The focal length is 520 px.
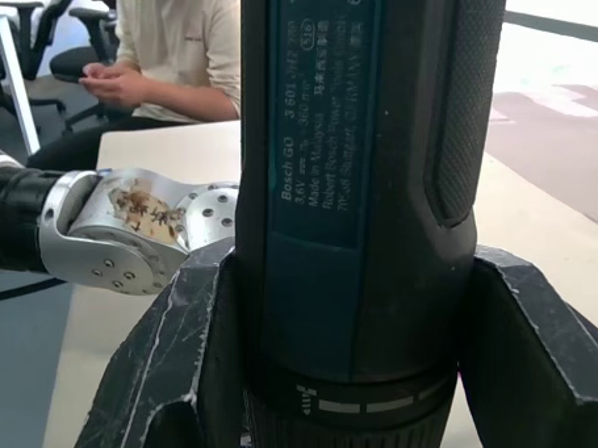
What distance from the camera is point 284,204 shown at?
70 millimetres

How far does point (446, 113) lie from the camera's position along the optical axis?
6.3 centimetres

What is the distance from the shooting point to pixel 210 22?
1.092m

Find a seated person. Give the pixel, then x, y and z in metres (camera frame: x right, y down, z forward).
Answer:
(171, 30), at (-0.286, -0.438, 1.161)

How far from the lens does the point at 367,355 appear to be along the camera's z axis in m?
0.076

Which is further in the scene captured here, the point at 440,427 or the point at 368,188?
the point at 440,427

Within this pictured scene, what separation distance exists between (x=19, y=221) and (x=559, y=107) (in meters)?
0.650

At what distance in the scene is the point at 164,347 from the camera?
0.211 ft

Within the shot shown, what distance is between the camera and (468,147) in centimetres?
6.6

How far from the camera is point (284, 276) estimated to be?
7.4 cm

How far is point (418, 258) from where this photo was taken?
69 mm

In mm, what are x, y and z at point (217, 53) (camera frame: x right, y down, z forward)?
(-173, -370, 1108)

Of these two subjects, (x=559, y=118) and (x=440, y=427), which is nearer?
(x=440, y=427)

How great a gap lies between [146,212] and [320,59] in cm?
21.3

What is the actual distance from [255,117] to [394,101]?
18 millimetres

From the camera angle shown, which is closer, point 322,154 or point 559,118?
point 322,154

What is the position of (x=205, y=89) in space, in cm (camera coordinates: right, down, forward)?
(-19.8, -29.0, 110.9)

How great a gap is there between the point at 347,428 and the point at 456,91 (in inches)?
2.06
